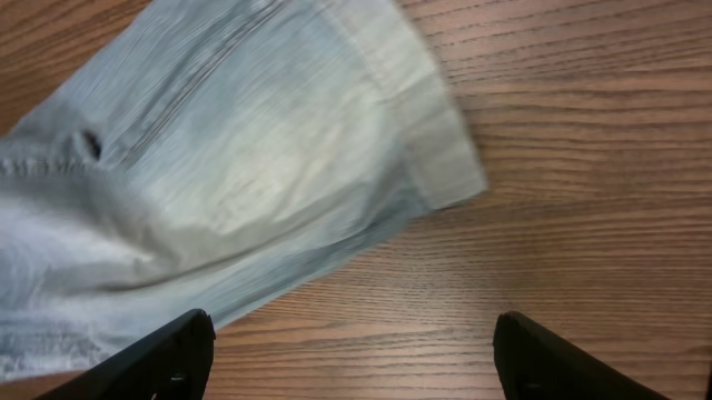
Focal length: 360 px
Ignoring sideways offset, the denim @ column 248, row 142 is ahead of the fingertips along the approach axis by 0.180 m.
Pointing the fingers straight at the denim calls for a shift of 0.076 m to the left and 0.000 m up.
